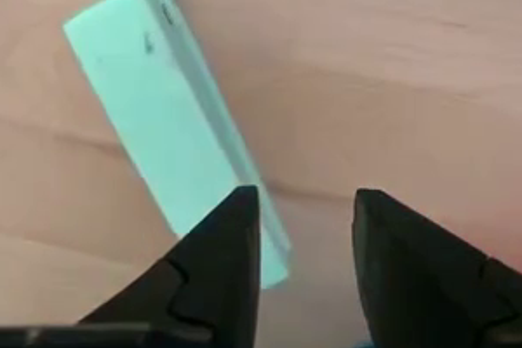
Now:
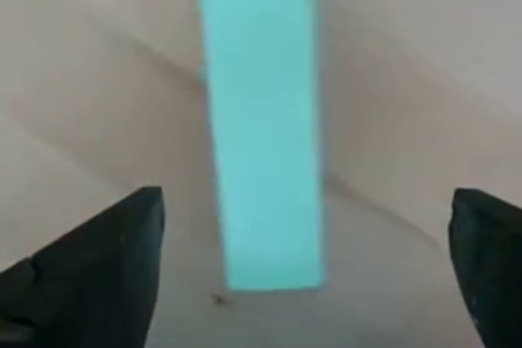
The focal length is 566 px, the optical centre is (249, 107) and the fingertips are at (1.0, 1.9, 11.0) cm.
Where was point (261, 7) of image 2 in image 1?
[135, 85]
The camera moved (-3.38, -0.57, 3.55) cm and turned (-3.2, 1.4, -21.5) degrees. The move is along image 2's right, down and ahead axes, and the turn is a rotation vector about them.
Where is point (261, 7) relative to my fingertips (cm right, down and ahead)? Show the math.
Same point in image 1: (135, 85)
Lens distortion: small
Corrected for the turn = (135, 85) rotated by (3.2, -1.4, 21.5) degrees = (142, 10)
Disparity in x = 142 - 261 = -119 px
Pixels from centre = 142 - 249 = -107 px
Depth = (focal length * move right - pixels from centre * move ahead) / disparity = (566 * (-3.38) - (-107) * 3.55) / (-119) = (-1913.08 - (-379.85)) / (-119) = -1533.23 / (-119) = 12.9 cm
Right of the camera = (x - centre x) * depth / focal length = (261 - 249) * 12.9 / 566 = 0.3 cm
Down from the camera = (y - centre y) * depth / focal length = (7 - 107) * 12.9 / 566 = -2.3 cm
Offset = (right, down, depth) - fingertips = (0.3, -2.3, 12.9) - (1.0, 1.9, 11.0) = (-0.7, -4.2, 1.9) cm
Is that point where the fingertips would close? no
